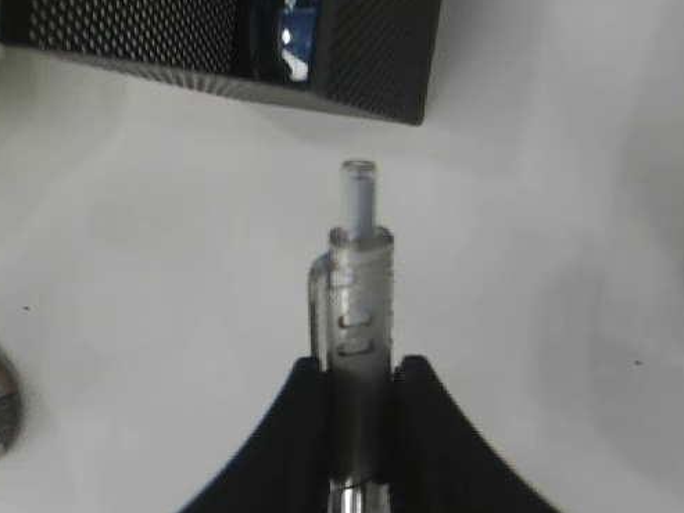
- Tell me the distance from the viewpoint to the holder @ (222, 13).
- About 23.0 cm from the camera.
- Tell me the distance from the viewpoint to the pen @ (357, 287).
- About 10.6 cm from the camera.
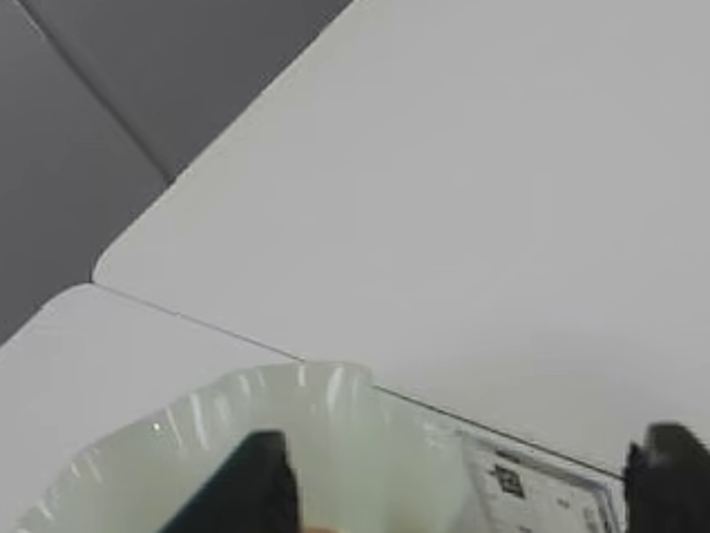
- Tell me the distance from the viewpoint to the spot at (235, 59).
- About 124.4 cm from the camera.
- Tell me the distance from the viewpoint to the spot at (353, 188).
- About 60.1 cm from the camera.
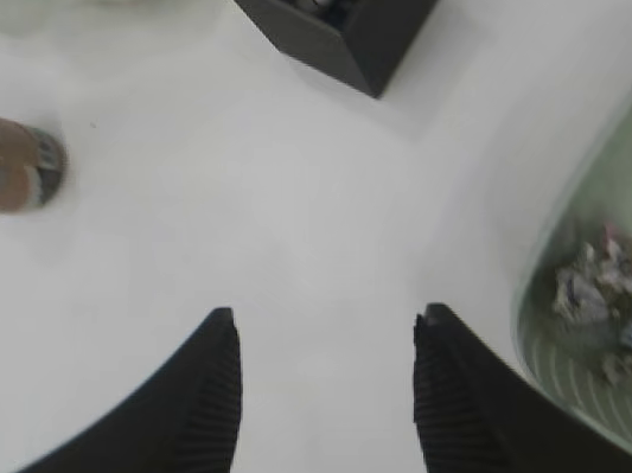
- Tell me the distance from the viewpoint to the basket @ (611, 234).
- About 27.2 cm from the camera.
- Tell me the distance from the viewpoint to the spot at (380, 333).
- About 31.8 cm from the camera.
